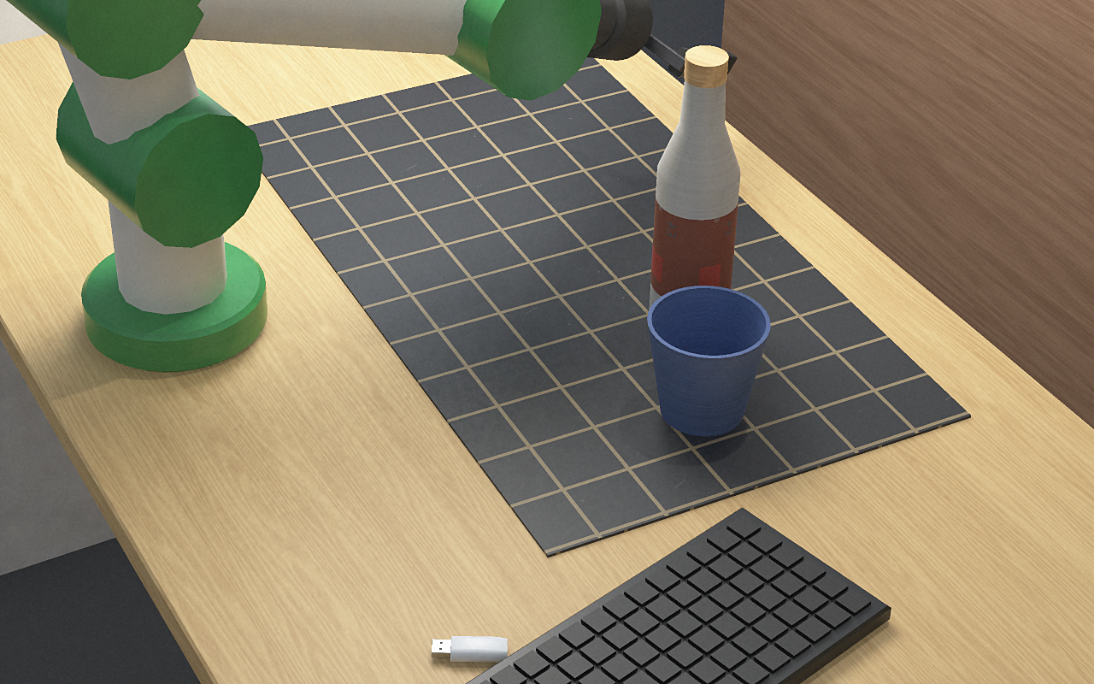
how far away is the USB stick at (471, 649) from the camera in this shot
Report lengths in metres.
~1.33 meters
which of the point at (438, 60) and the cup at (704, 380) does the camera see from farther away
The point at (438, 60)
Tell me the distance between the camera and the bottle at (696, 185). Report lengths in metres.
~1.51 meters
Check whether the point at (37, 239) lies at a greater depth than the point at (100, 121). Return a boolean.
True
